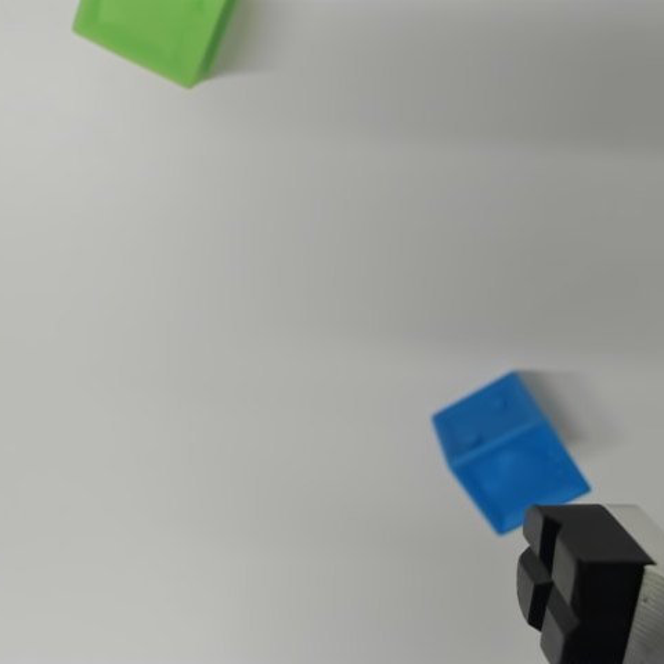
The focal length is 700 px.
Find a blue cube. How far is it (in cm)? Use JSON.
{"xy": [508, 450], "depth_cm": 36.3}
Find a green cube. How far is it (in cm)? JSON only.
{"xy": [158, 35], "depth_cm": 29.1}
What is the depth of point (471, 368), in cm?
40.0
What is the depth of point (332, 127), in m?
0.351
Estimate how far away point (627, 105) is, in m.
0.341
